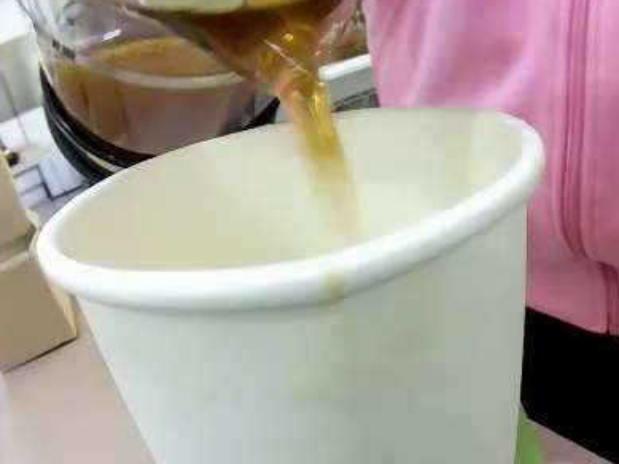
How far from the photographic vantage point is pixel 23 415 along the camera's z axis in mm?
399

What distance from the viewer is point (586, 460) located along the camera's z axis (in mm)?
227

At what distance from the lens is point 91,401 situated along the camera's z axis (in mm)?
394

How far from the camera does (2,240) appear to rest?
52.7cm

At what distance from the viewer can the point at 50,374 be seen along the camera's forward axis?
0.449 metres

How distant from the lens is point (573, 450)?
23.6cm

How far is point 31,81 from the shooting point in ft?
17.843
